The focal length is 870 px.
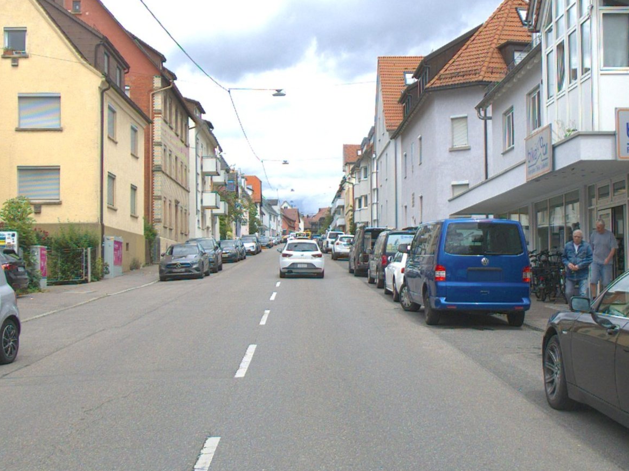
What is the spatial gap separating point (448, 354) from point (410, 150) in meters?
39.1

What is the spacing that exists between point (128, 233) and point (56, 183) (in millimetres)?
6161

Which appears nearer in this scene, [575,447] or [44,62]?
[575,447]

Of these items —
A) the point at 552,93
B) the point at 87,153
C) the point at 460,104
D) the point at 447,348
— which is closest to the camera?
the point at 447,348

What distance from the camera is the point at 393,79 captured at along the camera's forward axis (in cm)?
6402

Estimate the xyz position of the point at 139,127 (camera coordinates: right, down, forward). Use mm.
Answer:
(-8986, -5274, 44735)

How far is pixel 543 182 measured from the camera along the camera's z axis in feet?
68.6

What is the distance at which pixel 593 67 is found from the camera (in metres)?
17.4

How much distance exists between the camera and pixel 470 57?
4159 cm

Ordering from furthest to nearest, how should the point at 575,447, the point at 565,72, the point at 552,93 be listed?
the point at 552,93
the point at 565,72
the point at 575,447

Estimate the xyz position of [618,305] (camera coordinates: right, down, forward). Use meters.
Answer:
(2.54, 0.56, 7.25)

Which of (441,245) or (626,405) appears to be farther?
(441,245)

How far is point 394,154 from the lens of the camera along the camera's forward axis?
60013mm

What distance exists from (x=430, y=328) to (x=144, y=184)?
109ft

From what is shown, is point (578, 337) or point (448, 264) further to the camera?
point (448, 264)

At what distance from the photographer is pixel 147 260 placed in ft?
155

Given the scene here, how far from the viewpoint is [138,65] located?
173 feet

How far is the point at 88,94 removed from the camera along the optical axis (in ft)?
119

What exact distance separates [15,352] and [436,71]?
34.4 m

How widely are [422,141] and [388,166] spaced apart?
625 inches

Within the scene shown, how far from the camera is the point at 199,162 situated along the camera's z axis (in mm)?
72936

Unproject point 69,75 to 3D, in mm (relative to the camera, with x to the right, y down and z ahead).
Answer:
(-10187, -6363, 36418)

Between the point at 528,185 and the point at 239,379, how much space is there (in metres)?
13.3
